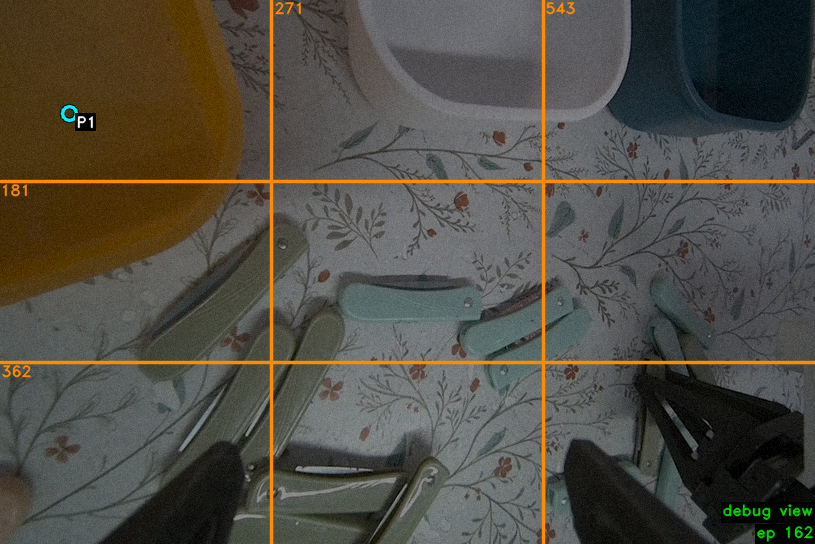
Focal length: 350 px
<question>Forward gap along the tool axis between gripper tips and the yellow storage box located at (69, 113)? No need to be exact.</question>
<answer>11 centimeters</answer>
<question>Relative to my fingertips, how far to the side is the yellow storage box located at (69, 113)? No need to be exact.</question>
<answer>left 16 centimeters</answer>
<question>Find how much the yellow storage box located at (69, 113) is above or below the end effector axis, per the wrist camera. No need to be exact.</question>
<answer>up 7 centimeters</answer>
